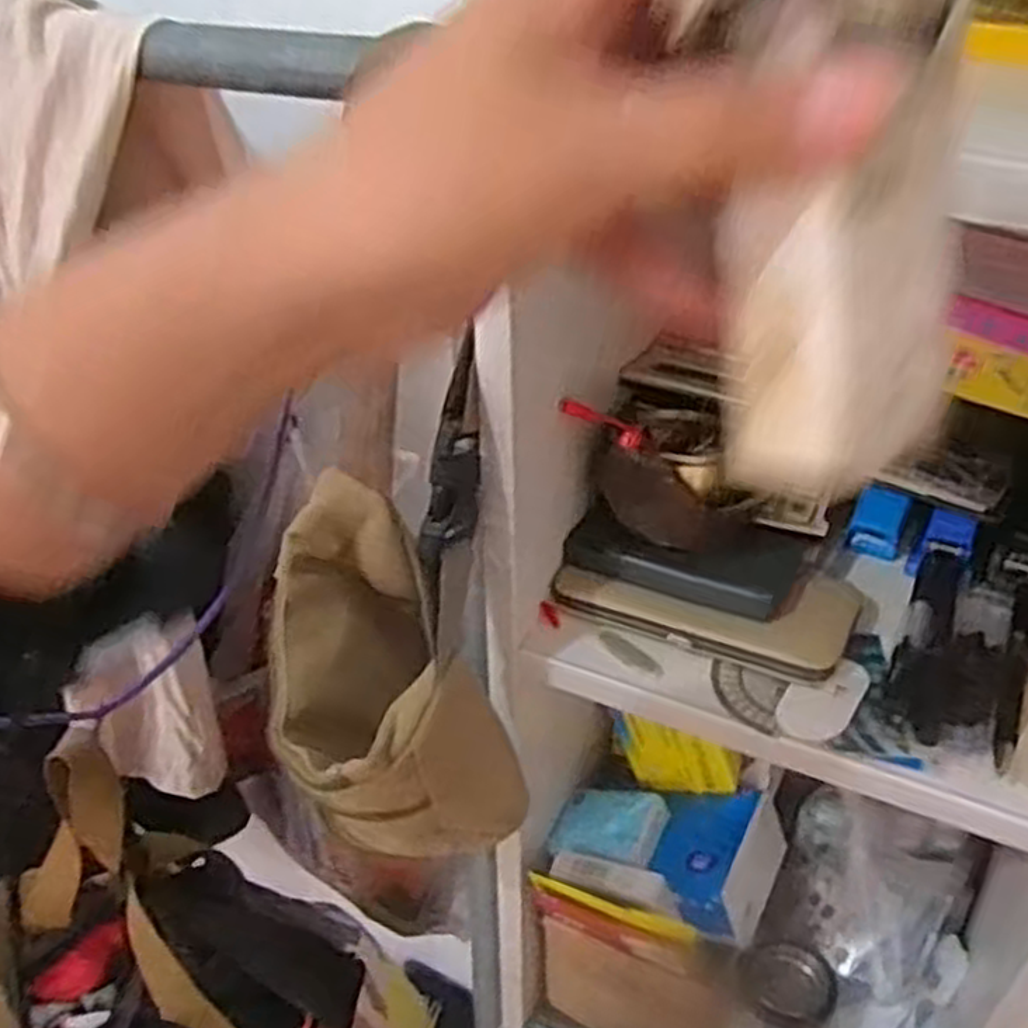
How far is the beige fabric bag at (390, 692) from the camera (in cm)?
57.3
